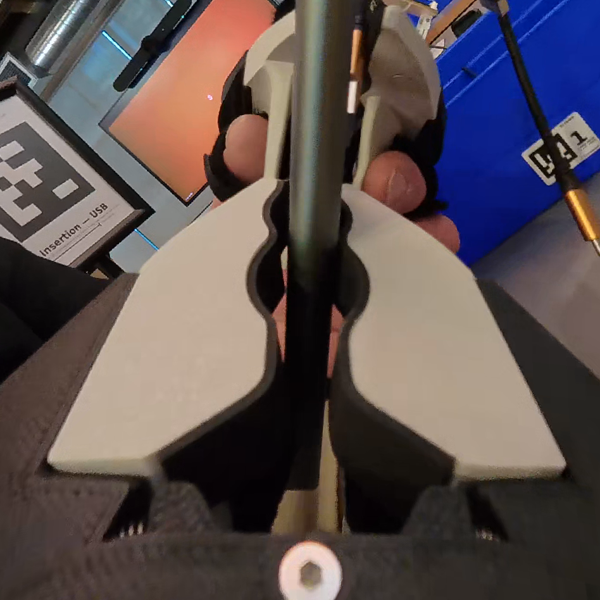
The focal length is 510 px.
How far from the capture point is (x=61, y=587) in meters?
0.053

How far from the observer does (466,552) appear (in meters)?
0.055

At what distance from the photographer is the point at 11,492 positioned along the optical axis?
2.53 inches

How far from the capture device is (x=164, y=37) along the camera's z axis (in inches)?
136.02

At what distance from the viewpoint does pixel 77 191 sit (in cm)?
81.0

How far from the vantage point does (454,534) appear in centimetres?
6.0

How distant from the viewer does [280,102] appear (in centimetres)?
14.6

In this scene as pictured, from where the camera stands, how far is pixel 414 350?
0.080m

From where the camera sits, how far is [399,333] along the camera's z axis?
0.273 feet
